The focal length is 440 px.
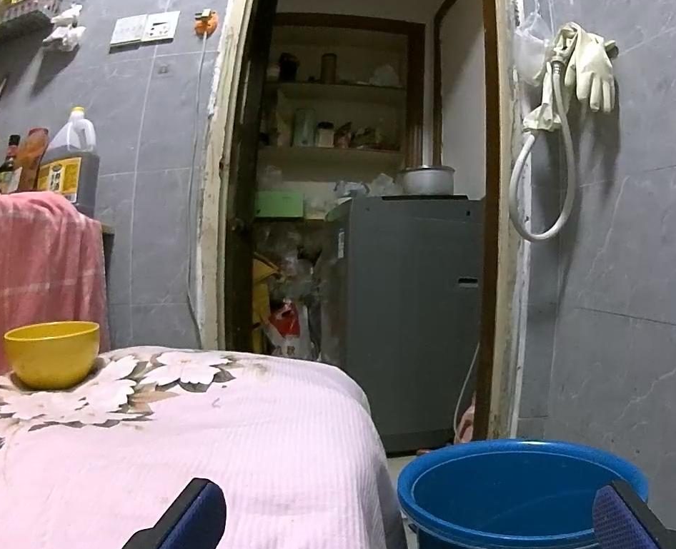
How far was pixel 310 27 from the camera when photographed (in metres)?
2.184

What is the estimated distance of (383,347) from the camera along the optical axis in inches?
52.39

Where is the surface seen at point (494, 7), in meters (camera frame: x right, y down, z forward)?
(0.403, -0.795, 1.042)

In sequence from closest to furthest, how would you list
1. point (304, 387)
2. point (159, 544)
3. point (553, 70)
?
point (159, 544) → point (304, 387) → point (553, 70)

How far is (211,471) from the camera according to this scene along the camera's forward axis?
0.821 ft

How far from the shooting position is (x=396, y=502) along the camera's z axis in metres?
0.364

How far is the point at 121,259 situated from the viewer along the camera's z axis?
0.893m

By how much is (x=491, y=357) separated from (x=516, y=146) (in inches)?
21.28

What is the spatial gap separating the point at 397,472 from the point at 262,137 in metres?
1.687

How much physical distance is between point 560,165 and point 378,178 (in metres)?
1.396

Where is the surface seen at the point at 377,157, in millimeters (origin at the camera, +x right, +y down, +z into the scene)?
(193, -623, 2266)

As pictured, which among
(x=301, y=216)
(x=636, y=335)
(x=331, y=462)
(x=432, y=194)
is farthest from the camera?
(x=301, y=216)

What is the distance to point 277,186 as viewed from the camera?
2.216 m

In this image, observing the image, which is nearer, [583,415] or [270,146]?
[583,415]

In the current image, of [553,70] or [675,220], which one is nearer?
[675,220]

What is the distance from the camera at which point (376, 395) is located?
1.336 metres

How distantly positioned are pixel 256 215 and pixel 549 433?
1.560 m

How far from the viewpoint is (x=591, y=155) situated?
2.819 feet

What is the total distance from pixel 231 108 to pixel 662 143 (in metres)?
0.895

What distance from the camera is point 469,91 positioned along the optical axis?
1.668 m

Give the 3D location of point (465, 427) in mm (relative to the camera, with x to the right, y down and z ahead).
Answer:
(403, 482, 1295)

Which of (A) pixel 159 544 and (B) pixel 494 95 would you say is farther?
(B) pixel 494 95

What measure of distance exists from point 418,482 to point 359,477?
204mm
